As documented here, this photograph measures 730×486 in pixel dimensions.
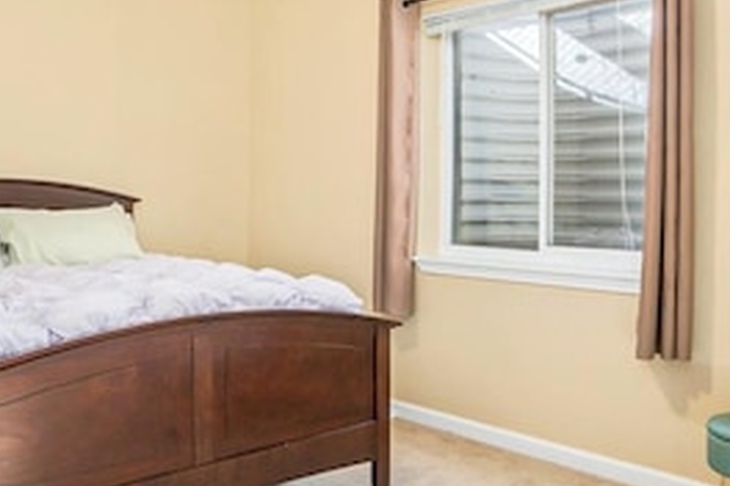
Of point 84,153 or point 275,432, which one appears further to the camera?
point 84,153

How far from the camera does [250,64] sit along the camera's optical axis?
524cm

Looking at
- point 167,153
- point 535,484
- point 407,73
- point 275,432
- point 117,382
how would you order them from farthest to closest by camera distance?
point 167,153 → point 407,73 → point 535,484 → point 275,432 → point 117,382

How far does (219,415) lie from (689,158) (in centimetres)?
190

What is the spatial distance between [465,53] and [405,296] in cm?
124

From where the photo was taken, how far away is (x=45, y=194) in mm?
4314

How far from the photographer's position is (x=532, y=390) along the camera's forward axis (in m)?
3.81

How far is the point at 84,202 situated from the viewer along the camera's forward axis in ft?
14.7

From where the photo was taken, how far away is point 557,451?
12.2 ft

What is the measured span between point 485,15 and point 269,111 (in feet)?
5.39

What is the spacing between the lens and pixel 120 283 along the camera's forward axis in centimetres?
308

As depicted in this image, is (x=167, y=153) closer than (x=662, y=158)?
No

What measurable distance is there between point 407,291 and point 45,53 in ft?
7.51

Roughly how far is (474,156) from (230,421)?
203 cm

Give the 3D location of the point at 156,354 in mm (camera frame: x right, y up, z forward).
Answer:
(-629, -330, 2513)

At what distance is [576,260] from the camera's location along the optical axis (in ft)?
12.4

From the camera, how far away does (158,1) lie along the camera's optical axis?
4.82 meters

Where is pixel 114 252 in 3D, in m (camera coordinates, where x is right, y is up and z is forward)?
(-1.21, -0.04, 4.01)

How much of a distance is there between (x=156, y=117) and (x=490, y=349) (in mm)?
2332

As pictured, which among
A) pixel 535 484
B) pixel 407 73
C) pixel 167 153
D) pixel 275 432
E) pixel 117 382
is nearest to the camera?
pixel 117 382

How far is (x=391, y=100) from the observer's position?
13.6ft

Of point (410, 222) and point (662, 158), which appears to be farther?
point (410, 222)

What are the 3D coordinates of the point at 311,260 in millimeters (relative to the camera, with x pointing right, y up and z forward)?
(-325, -94, 4875)
